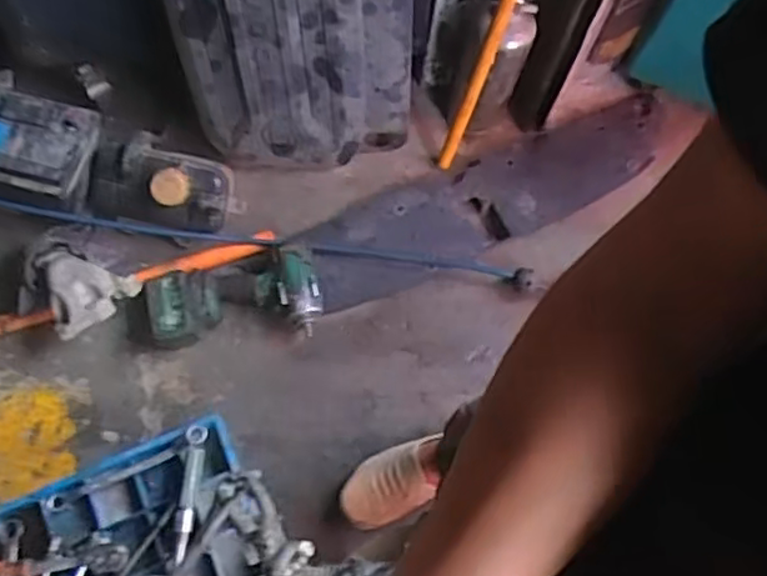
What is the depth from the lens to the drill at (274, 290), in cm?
137.4
